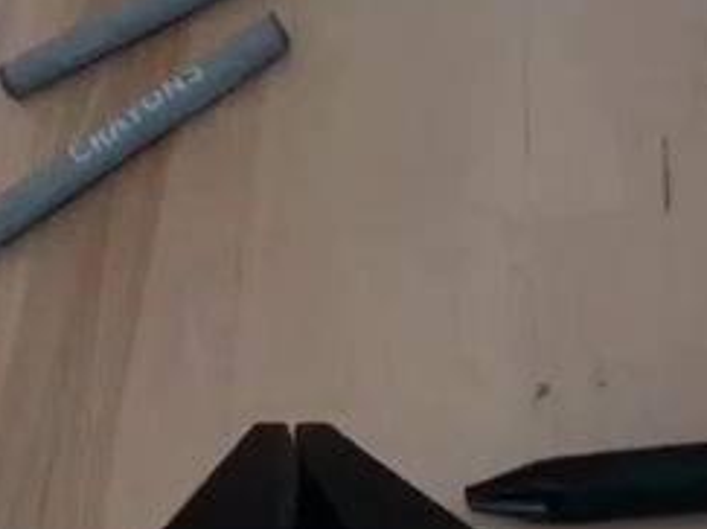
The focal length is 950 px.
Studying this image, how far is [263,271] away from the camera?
0.570 feet

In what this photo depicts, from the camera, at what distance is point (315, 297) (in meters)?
0.169

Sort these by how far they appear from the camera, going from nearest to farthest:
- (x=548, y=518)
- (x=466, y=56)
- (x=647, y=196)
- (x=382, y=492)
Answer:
(x=382, y=492) → (x=548, y=518) → (x=647, y=196) → (x=466, y=56)

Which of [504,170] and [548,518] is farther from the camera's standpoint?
[504,170]

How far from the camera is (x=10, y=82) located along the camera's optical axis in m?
0.201

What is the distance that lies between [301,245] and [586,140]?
5.3 cm

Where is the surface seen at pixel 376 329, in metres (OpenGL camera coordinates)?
(0.004, -0.011, -0.164)

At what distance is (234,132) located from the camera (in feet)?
0.621

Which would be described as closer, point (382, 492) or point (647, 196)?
point (382, 492)

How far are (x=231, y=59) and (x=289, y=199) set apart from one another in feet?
0.109

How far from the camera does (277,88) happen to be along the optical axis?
0.192m

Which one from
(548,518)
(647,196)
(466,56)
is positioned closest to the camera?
(548,518)

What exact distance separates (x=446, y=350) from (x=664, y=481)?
0.130 feet

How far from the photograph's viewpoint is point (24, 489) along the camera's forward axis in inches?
6.42

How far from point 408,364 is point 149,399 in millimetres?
47

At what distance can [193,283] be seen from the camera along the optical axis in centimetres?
17.6

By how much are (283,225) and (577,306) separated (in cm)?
5.4

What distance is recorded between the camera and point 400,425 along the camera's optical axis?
156 millimetres

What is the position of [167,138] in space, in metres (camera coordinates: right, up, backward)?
(-0.039, 0.026, -0.192)

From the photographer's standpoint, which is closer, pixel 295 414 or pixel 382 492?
pixel 382 492

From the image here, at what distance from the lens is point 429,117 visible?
0.596ft

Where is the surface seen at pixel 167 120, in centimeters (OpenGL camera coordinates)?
(-3.8, 2.9, -18.9)

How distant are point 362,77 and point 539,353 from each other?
0.219ft
